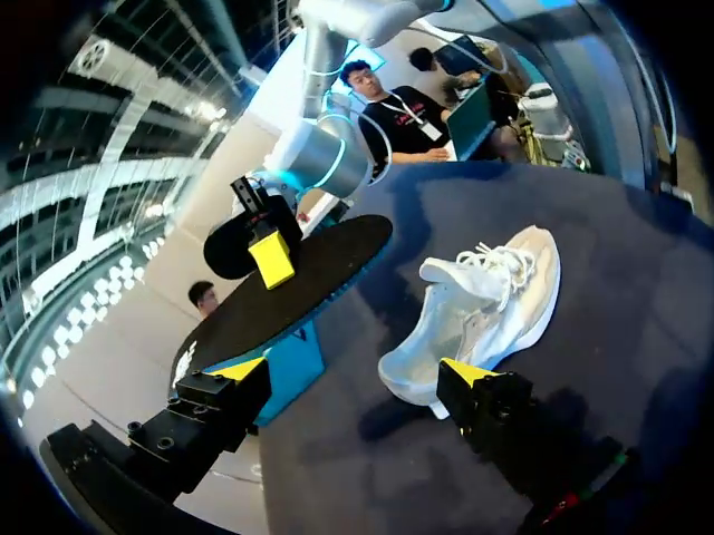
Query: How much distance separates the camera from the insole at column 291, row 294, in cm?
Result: 13.4 cm
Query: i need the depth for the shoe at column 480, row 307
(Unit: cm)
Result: 20.5 cm
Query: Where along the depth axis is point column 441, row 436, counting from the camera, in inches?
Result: 9.4 in
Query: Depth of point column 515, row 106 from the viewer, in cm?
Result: 149.1 cm
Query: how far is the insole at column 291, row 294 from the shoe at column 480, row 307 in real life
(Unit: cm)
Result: 17.5 cm
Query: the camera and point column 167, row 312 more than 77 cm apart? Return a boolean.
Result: True
